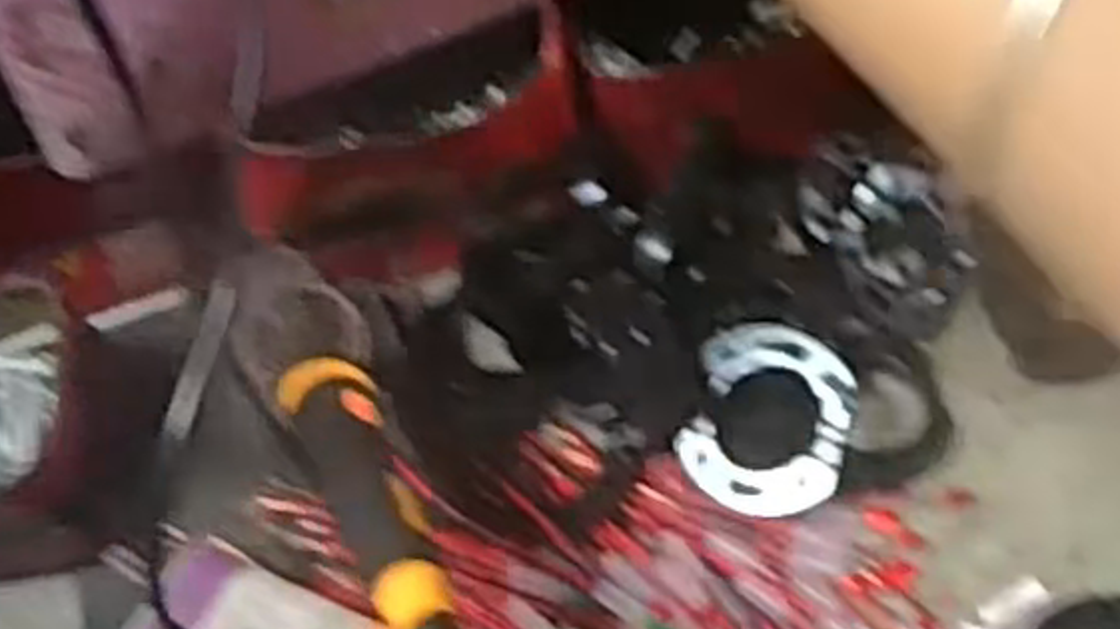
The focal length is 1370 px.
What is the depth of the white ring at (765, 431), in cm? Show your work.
Edge pixels: (765, 321), (765, 518)
Physical size ≈ 6.4 cm
Size in the image = 518 - 321 = 197 px
Depth = focal length × physical size / size in the image = 1370 × 6.4 / 197 = 44.5 cm
